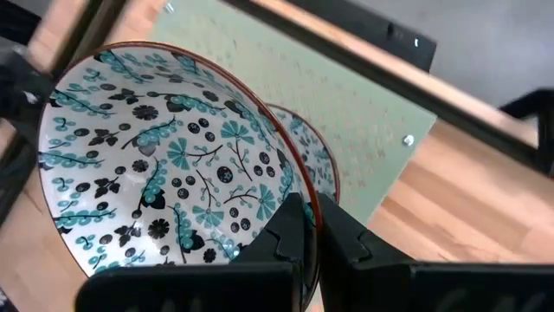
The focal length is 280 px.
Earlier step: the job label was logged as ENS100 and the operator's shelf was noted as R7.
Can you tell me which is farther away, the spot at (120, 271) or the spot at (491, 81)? The spot at (491, 81)
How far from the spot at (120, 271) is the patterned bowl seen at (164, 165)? Around 0.140 metres
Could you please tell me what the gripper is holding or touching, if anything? The gripper has its black fingers at the rim of a white bowl with a teal and black floral pattern.
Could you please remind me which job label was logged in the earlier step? ENS100
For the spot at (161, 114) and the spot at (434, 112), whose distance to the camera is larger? The spot at (434, 112)
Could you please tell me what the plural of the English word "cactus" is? The plural of "cactus" is "cacti" or "cactuses".
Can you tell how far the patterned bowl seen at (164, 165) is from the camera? Around 0.165 metres
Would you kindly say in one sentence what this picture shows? It shows a close view of a black gripper at the rim of a floral-patterned bowl, with a similar bowl behind it on a pale green panel.
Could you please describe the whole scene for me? A large white bowl with a teal and black floral pattern and a brown rim fills much of the left side, with black gripper fingers at its edge. Behind it, part of a similar patterned bowl rests on a pale green panel. Around the panel there is a light wooden surface, along with some dark bars and a grey area at the top right.
